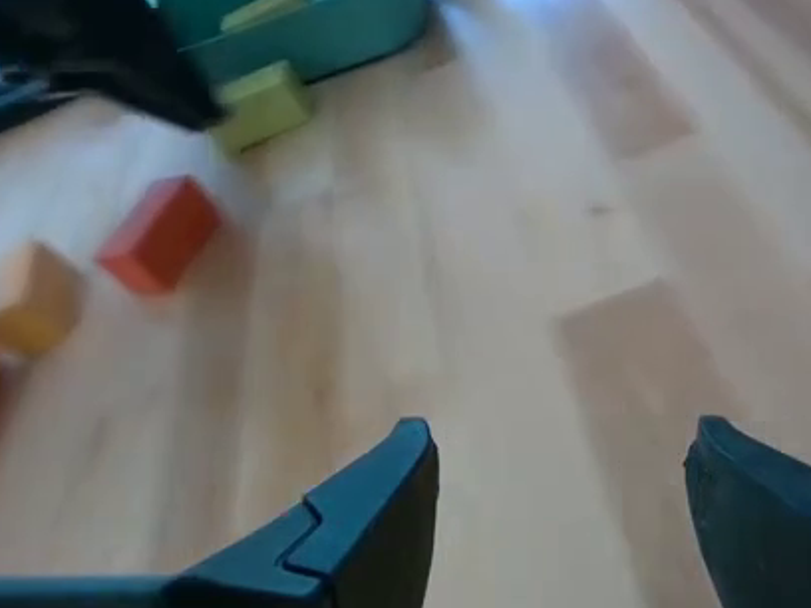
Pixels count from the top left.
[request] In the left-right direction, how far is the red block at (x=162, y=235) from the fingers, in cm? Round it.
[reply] left 19cm
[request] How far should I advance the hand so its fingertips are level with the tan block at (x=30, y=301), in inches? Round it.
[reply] 9in
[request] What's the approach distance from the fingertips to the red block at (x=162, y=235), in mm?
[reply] 238mm
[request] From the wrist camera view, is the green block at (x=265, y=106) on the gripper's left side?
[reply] yes
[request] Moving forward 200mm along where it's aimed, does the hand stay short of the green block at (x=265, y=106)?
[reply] yes
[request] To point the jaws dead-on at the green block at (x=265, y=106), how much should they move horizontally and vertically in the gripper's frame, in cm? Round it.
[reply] left 16cm, up 6cm
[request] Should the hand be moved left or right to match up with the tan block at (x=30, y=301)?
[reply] left
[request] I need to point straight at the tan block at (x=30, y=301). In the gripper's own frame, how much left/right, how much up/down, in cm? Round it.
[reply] left 26cm, down 4cm
